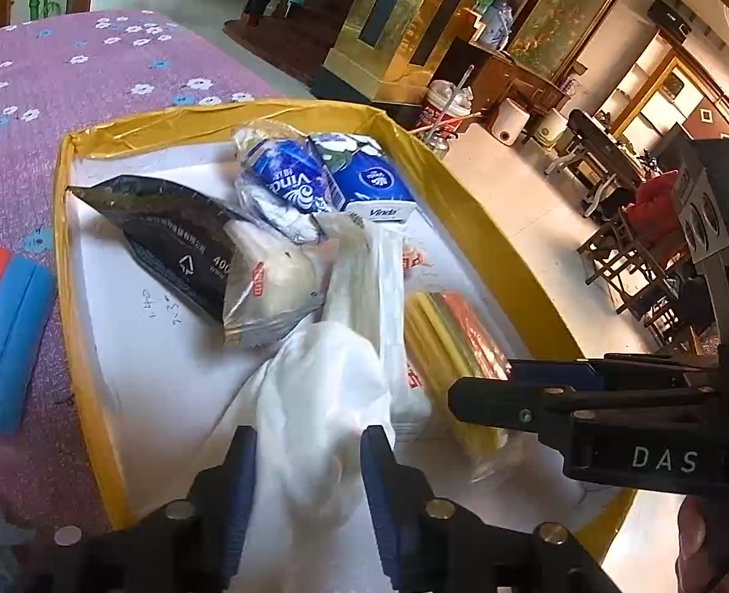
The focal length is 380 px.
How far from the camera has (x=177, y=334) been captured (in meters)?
0.15

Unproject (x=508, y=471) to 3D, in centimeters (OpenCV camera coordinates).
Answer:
(8.0, 9.0, 18.0)

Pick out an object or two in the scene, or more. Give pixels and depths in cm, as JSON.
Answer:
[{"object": "tray", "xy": [82, 267], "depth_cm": 15.2}, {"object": "sponge pack", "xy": [454, 342], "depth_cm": 17.7}, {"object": "white cloth", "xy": [324, 410], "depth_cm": 12.0}, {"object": "tissue pack", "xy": [374, 183], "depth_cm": 23.2}]

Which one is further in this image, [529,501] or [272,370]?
[529,501]

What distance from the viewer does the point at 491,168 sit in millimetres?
2609

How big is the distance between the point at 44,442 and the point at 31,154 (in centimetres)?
21.2

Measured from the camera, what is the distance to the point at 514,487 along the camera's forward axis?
176 mm

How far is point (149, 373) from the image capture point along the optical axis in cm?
14.0

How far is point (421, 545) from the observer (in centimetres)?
6.7

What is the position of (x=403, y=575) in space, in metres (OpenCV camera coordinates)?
(0.010, 0.056, 0.062)

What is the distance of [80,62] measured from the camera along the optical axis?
271 millimetres

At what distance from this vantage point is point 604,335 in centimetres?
201.5

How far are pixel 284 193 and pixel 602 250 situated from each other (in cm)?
289.3

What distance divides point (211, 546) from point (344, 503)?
0.06 meters

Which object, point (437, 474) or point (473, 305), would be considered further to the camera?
point (473, 305)

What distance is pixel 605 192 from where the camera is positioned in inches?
129.45

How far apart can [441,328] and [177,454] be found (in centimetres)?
13.0

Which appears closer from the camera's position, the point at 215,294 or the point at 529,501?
the point at 215,294
